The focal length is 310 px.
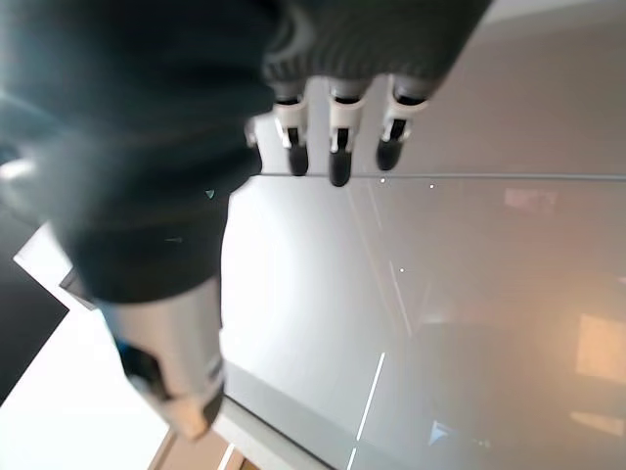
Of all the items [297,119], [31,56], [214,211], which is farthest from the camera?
[297,119]

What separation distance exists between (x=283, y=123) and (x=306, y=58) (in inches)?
3.89

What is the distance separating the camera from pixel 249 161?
6.2cm

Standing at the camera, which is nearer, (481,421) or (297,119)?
(297,119)

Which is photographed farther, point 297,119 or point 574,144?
point 574,144

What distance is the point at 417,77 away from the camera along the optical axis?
8.1cm

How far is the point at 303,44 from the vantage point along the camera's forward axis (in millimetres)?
64

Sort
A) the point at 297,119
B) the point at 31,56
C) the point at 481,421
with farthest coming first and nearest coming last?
the point at 481,421, the point at 297,119, the point at 31,56

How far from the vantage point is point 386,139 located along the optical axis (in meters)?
0.18

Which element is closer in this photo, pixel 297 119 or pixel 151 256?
pixel 151 256

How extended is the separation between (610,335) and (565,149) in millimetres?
197

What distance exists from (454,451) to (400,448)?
4.2 centimetres

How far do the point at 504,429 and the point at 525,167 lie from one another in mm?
266

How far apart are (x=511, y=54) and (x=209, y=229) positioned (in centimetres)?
49.5

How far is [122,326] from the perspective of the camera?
0.06 metres

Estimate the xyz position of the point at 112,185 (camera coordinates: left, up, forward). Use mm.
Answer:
(30, 10, 50)

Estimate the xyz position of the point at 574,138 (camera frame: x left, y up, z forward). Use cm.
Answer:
(-29.4, 11.9, 32.7)

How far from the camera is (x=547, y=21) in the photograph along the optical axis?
37.6 cm

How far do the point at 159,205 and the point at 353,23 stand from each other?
0.05 meters

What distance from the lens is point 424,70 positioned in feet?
0.26

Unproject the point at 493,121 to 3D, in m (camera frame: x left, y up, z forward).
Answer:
(-0.235, 0.155, 0.374)

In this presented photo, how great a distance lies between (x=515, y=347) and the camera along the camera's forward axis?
0.27m

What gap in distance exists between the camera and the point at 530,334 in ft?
0.88
